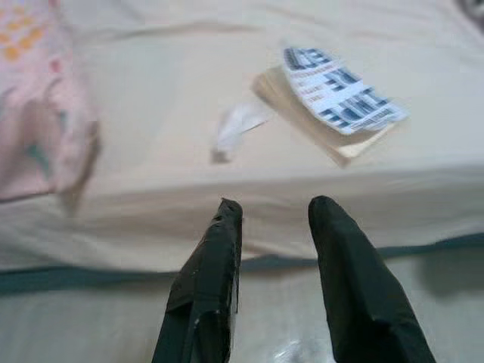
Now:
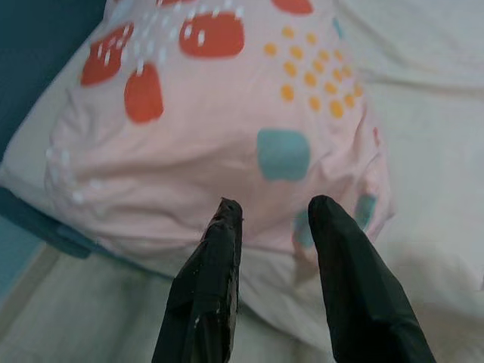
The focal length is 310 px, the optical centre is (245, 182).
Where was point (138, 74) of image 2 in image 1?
out of view
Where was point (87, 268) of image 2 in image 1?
out of view
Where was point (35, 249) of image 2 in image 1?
out of view
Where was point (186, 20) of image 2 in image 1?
out of view
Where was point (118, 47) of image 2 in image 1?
out of view
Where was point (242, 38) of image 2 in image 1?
out of view
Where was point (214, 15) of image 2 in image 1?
out of view
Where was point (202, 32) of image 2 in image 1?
out of view
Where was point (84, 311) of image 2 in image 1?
out of view
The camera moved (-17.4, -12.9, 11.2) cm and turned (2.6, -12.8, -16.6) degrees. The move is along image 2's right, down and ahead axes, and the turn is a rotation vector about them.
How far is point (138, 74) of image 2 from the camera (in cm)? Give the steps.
Match in image 1: out of view, so can't triangulate
Estimated depth ~ 28.9 cm
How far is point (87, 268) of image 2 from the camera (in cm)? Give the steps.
Match in image 1: out of view, so can't triangulate
Estimated depth ~ 82.4 cm
